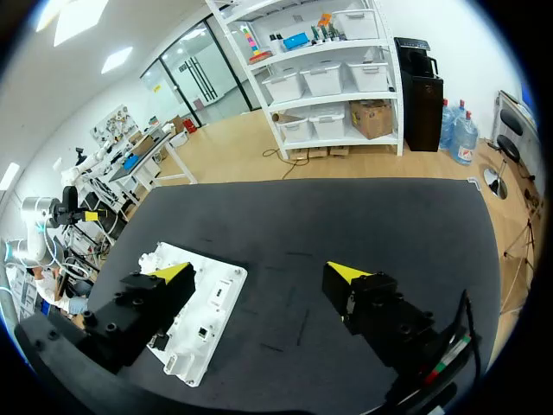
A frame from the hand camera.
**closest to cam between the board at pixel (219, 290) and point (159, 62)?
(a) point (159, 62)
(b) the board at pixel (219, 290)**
b

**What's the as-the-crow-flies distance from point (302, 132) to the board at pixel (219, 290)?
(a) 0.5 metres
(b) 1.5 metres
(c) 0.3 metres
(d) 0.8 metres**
b

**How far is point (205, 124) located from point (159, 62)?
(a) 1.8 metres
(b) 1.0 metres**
a

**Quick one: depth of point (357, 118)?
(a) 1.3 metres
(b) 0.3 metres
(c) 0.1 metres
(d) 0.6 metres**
a

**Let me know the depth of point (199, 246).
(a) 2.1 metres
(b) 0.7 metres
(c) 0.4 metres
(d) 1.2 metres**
c

